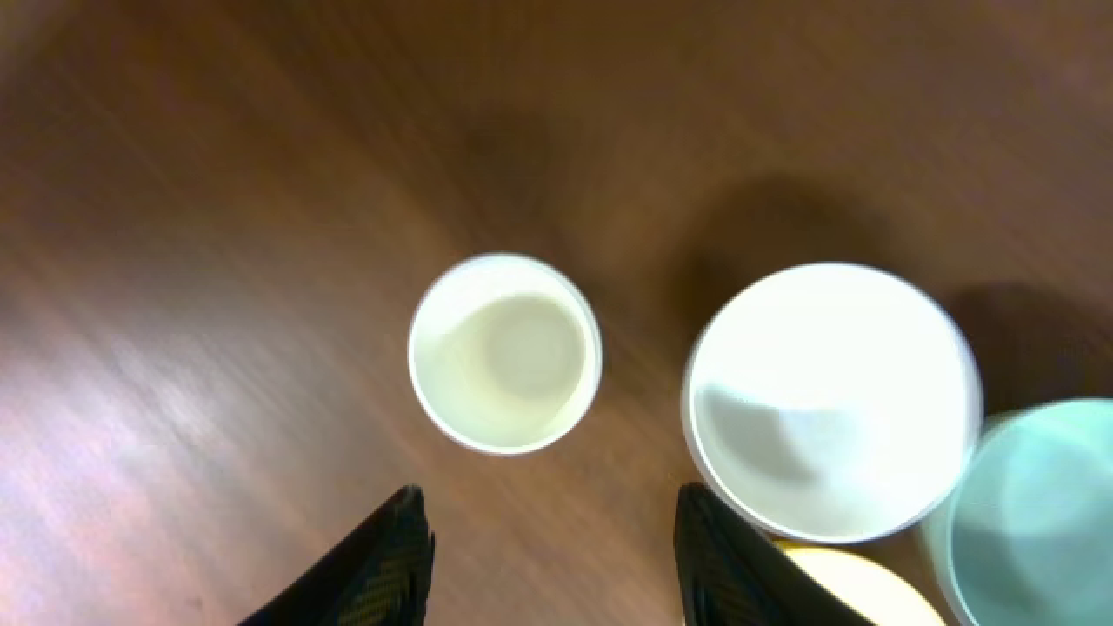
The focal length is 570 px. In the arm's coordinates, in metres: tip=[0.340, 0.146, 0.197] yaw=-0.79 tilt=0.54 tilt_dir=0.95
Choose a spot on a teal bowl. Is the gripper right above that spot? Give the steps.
Teal bowl: pixel (1018, 531)
Where the gripper would land: (594, 409)
Error right in the picture ≈ 0.210 m
Error up in the picture ≈ -0.056 m
Picture right, in the arm's axes = (cos(yaw), sin(yaw)) = (cos(-0.79), sin(-0.79)) = (0.704, -0.710)
Picture up, in the arm's axes = (-sin(yaw), cos(yaw)) = (0.710, 0.704)
Move = error right * picture right + error up * picture up = 0.210 * (0.704, -0.710) + (-0.056) * (0.710, 0.704) = (0.108, -0.189) m
Goal = tip + move = (0.340, 0.146) + (0.108, -0.189) = (0.448, -0.043) m
Distance to move = sqrt(0.108^2 + (-0.189)^2) = 0.218 m
Lined up (within 0.02 m)? 0.218 >= 0.02, so no
